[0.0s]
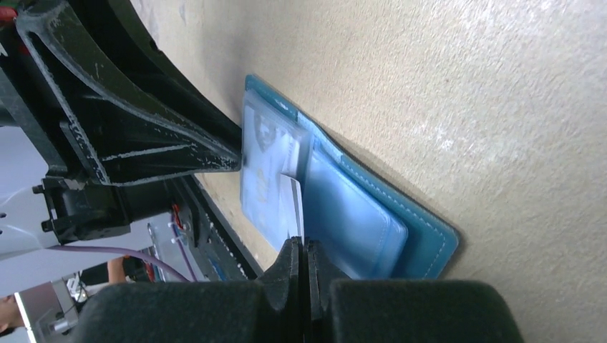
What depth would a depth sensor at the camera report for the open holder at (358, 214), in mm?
135 mm

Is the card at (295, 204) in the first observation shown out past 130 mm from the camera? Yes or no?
yes

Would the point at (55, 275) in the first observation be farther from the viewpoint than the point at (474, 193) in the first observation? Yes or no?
yes

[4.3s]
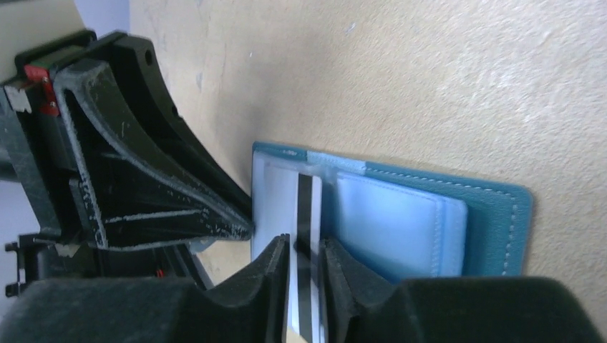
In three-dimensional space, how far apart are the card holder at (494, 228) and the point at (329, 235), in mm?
71 mm

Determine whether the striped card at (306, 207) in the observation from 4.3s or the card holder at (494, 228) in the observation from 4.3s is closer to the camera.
the card holder

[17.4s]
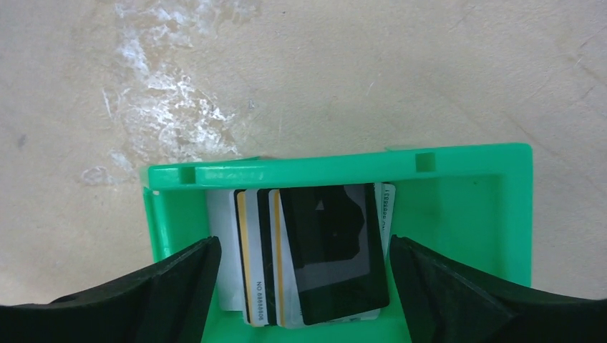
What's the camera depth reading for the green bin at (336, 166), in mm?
113 mm

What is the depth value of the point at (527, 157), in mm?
103 mm

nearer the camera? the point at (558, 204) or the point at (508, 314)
the point at (508, 314)

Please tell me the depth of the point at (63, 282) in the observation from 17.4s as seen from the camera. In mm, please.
228 mm

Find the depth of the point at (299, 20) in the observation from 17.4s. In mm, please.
185 mm

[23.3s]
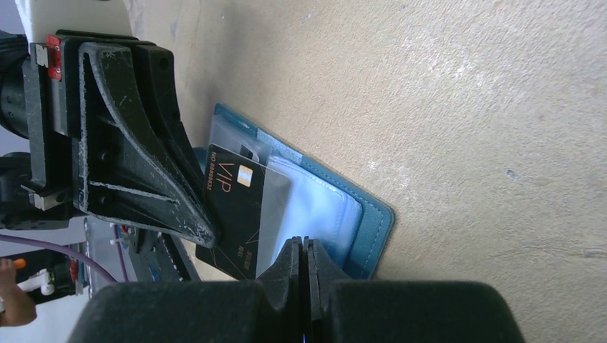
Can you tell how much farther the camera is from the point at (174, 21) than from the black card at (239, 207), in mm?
100 mm

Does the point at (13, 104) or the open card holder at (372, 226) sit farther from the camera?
the point at (13, 104)

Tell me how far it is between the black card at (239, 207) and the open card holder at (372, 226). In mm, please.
85 mm

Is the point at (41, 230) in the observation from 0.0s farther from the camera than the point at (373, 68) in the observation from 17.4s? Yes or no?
yes

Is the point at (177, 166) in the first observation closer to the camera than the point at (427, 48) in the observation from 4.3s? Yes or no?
no

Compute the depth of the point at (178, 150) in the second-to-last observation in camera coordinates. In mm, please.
204 mm

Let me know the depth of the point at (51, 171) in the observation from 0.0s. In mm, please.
170 mm

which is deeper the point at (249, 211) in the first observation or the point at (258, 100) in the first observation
the point at (249, 211) in the first observation

